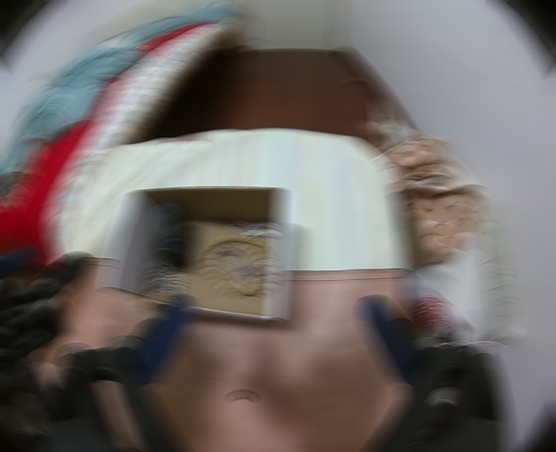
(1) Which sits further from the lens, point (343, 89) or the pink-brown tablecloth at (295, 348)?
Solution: Point (343, 89) is further.
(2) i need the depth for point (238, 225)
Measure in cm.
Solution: Maybe 26.1 centimetres.
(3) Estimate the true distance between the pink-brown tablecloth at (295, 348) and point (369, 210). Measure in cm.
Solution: Looks like 19.2 centimetres.
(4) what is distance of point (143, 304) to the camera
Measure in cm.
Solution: Estimated at 22.6 centimetres.
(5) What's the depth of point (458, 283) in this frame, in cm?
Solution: Looks like 44.2 centimetres.
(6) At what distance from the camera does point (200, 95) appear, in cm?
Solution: 116.6 centimetres or so.
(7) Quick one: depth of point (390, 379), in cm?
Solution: The depth is 18.3 centimetres.
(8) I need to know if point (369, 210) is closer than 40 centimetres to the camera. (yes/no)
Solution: yes
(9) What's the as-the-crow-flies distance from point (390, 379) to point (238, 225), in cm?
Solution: approx 26.6 centimetres
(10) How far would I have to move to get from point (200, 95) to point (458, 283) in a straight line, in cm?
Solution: That's roughly 168.4 centimetres.
